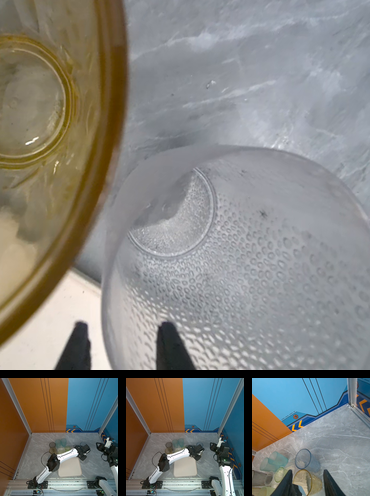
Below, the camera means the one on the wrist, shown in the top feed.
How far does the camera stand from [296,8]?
0.192 meters

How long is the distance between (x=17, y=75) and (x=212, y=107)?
10.1cm

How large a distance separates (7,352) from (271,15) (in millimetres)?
216

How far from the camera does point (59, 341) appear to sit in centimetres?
18.7

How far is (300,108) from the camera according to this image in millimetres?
202

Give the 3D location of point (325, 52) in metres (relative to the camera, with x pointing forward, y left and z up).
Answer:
(0.200, -0.074, 0.068)

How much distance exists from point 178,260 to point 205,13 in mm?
119

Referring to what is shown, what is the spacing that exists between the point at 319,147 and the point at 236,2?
86 millimetres

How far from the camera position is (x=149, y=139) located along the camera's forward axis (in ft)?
0.603

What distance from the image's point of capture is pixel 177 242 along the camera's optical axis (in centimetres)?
18.5

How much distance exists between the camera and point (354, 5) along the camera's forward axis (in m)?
0.200

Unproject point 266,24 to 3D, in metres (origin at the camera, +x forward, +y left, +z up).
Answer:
(0.189, -0.042, 0.080)

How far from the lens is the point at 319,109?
20.5cm

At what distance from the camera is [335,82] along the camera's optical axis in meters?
0.205

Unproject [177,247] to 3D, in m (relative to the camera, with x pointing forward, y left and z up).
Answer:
(0.184, 0.006, -0.029)

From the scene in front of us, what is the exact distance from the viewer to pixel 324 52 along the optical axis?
0.200 metres

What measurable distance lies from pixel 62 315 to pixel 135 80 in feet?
0.397

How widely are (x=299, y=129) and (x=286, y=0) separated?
0.213 ft
